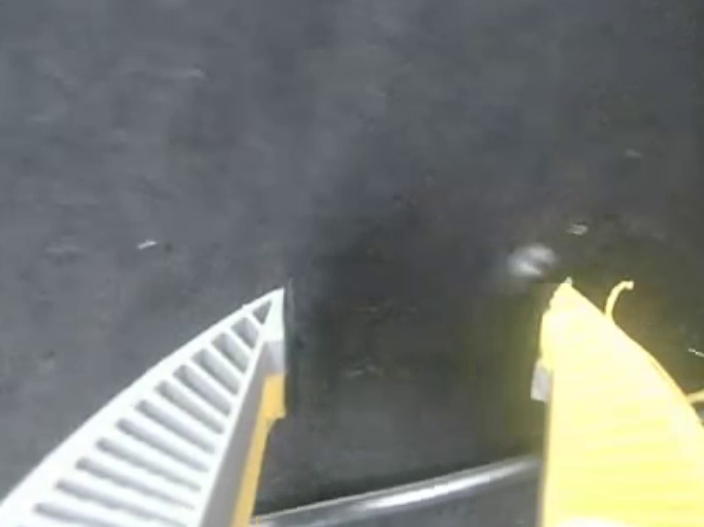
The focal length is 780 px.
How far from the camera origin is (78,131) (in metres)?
0.138

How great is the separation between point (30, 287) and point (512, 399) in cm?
9.0

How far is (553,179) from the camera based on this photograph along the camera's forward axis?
134 mm

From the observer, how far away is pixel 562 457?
9.4 centimetres

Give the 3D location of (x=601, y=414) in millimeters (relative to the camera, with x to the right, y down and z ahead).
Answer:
(32, 19, 100)

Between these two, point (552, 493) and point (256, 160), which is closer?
point (552, 493)

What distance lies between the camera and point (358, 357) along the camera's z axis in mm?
143

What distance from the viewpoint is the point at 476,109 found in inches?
5.20

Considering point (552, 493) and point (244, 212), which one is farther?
point (244, 212)

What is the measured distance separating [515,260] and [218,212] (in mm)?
53

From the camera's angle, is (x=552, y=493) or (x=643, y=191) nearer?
(x=552, y=493)

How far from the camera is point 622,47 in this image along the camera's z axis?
0.128 meters

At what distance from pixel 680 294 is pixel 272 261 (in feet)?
0.237

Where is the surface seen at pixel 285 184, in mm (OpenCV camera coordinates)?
(-12, -14, 137)

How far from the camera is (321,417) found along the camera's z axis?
0.479 ft

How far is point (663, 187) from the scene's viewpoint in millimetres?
133

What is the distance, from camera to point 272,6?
0.428 ft

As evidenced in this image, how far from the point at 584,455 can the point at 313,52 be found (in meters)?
0.078

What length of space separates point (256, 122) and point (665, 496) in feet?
0.282

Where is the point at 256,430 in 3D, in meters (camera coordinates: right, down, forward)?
(-0.013, 0.022, 0.106)

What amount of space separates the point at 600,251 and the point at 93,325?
0.301 feet
